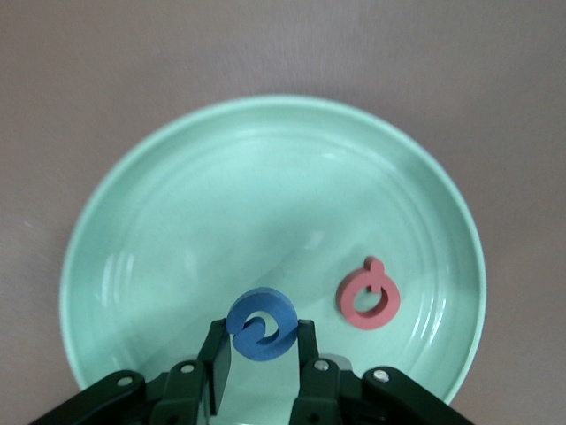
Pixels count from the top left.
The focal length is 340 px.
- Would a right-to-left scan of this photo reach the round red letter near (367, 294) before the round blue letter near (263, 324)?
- yes
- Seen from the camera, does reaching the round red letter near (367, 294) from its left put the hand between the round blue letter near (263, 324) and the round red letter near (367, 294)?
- yes
